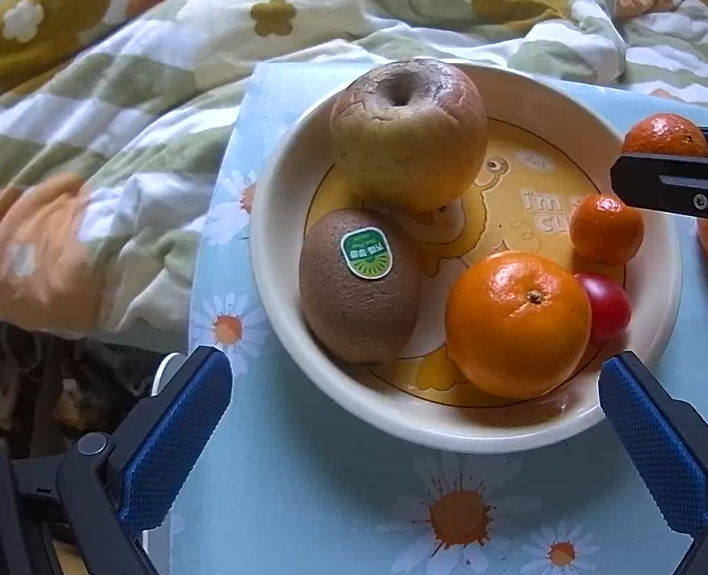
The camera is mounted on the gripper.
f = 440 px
Taking depth into account, what's the distance between point 672,240 and point 524,478? Measure in cm. Answer: Straight line: 13.2 cm.
Taking depth into account, what's the distance between point 547,97 and point 349,147? Measure in cm. Answer: Straight line: 12.6 cm.
Taking depth into account, what's the distance between point 197,86 and point 568,365? Measure in cm. Answer: Straight line: 55.2 cm.
Check whether the distance from the camera to point 197,86 is below 83 cm. Answer: yes
Need depth of point 672,240 from the camera. Measure in cm. Answer: Its depth is about 16.8 cm.
